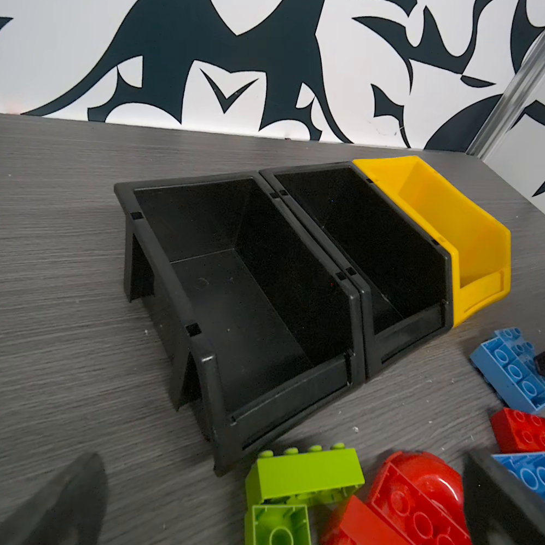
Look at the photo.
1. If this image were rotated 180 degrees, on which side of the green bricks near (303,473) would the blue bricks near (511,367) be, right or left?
left
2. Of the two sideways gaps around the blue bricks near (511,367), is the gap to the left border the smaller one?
no
